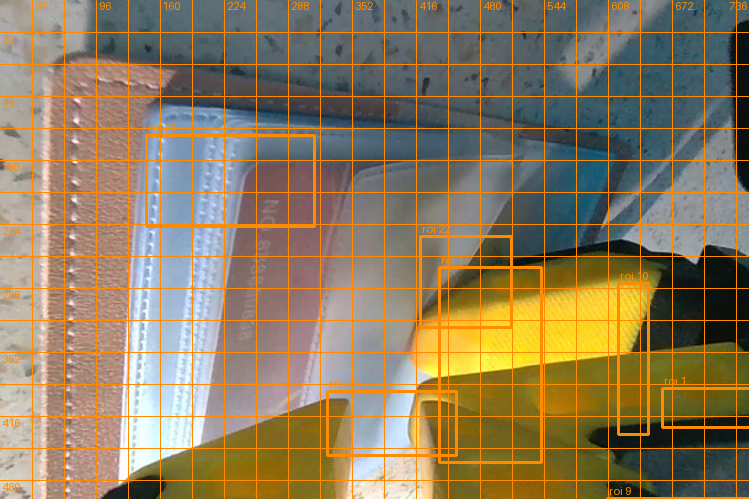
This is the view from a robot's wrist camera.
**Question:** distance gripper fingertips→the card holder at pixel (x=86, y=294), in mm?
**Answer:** about 57mm

